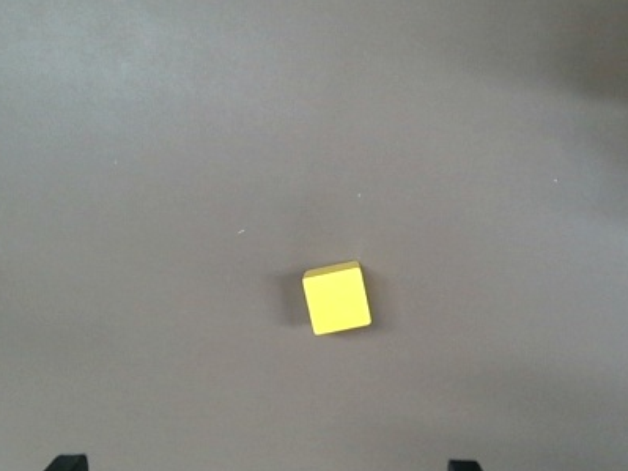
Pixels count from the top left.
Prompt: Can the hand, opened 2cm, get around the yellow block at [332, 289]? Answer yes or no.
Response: no

